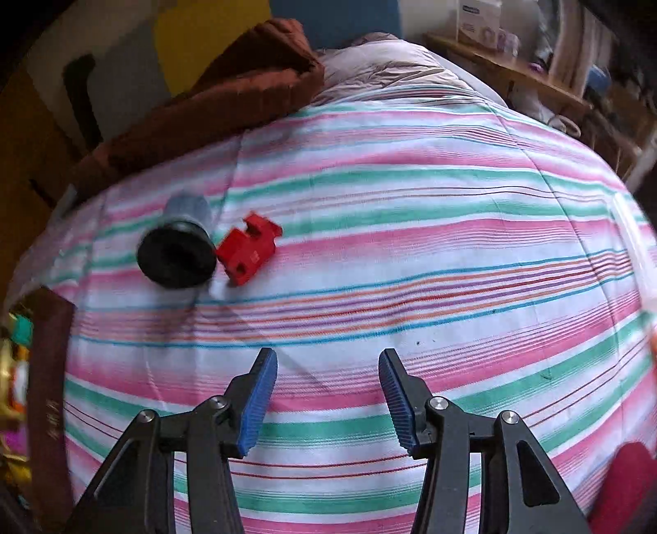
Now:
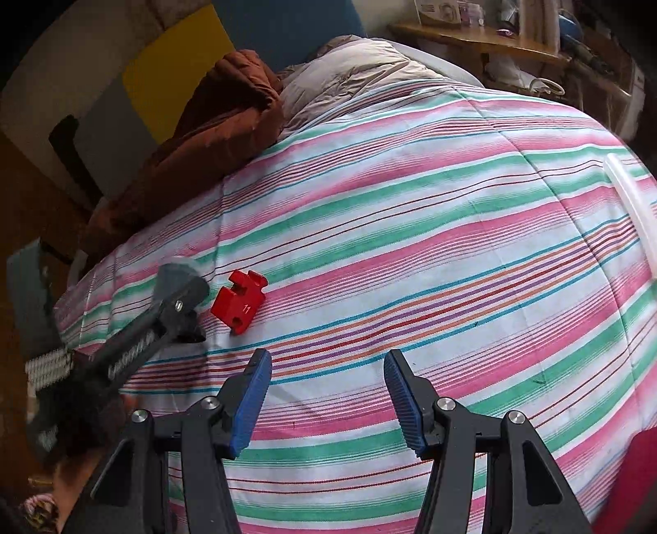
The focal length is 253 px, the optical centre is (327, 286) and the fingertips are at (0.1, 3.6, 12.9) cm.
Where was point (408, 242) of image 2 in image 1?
[434, 222]
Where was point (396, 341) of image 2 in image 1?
[417, 315]
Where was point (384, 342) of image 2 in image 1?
[405, 314]
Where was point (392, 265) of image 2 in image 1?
[417, 240]
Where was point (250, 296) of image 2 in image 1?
[261, 244]
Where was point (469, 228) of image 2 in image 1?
[492, 222]
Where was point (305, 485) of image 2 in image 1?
[304, 470]
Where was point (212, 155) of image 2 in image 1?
[239, 105]
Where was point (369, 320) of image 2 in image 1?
[390, 289]
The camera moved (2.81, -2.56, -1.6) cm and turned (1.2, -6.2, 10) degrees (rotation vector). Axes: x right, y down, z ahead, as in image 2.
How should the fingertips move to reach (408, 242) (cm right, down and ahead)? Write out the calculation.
In image 1: (434, 222)
Lens distortion: too large to triangulate
Depth by eye: about 17.8 cm
Right of the camera: about 6.0 cm
Down from the camera: about -3.3 cm
Offset = (right, down, depth) - fingertips = (6.0, -3.3, 17.8) - (0.1, 3.6, 12.9) = (5.9, -6.9, 4.9) cm
Between the fingers? no
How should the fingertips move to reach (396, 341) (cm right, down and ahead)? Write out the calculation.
In image 1: (417, 315)
Lens distortion: small
Corrected for the turn = (417, 315) rotated by (-1.2, 6.2, -10) degrees = (454, 303)
Disparity in x = 454 - 396 = 58 px
Pixels from centre = 454 - 327 = 127 px
Depth = (focal length * move right - pixels from centre * move ahead) / disparity = (253 * 2.81 - 127 * (-1.6)) / 58 = (710.93 - (-203.2)) / 58 = 914.13 / 58 = 15.8 cm
Right of the camera: about 4.5 cm
Down from the camera: about 3.6 cm
Offset = (right, down, depth) - fingertips = (4.5, 3.6, 15.8) - (0.1, 3.6, 12.9) = (4.4, 0.0, 2.9) cm
Between the fingers? no
